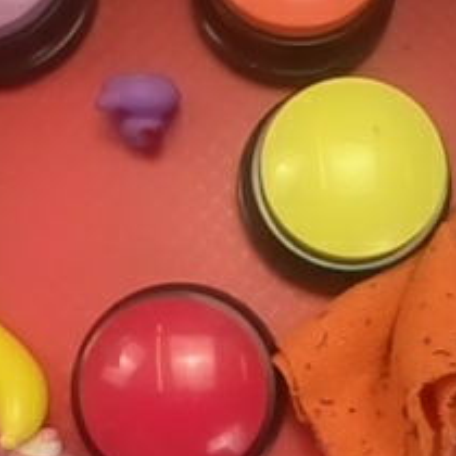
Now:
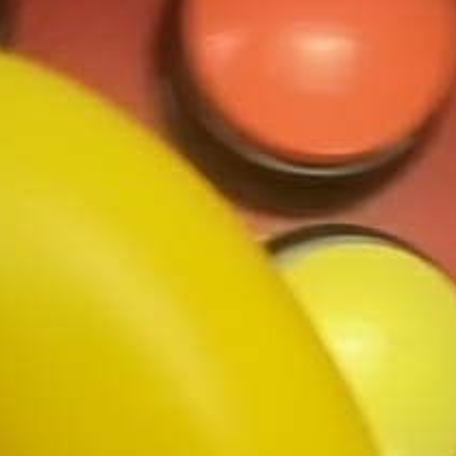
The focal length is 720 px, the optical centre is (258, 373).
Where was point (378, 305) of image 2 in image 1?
[360, 120]
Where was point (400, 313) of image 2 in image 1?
[376, 124]
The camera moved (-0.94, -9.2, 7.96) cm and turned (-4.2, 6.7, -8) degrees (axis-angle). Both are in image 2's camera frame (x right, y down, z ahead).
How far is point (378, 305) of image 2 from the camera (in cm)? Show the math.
In image 1: (360, 120)
Lens distortion: small
With the camera's turn undone = (360, 120) rotated by (4.2, -6.7, 8) degrees = (315, 74)
Shift in y = 74 - 305 = -231 px
Pixels from centre = 74 - 373 = -299 px
Depth = (focal length * move down - pixels from centre * move ahead) / shift = (720 * (-9.2) - (-299) * 7.96) / (-231) = (-6624 - (-2380.04)) / (-231) = -4243.96 / (-231) = 18.4 cm
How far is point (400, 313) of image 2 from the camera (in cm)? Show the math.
In image 1: (376, 124)
Lens distortion: small
With the camera's turn undone = (376, 124) rotated by (4.2, -6.7, 8) degrees = (331, 81)
Shift in y = 81 - 313 = -232 px
Pixels from centre = 81 - 373 = -292 px
Depth = (focal length * move down - pixels from centre * move ahead) / shift = (720 * (-9.2) - (-292) * 7.96) / (-232) = (-6624 - (-2324.32)) / (-232) = -4299.68 / (-232) = 18.5 cm
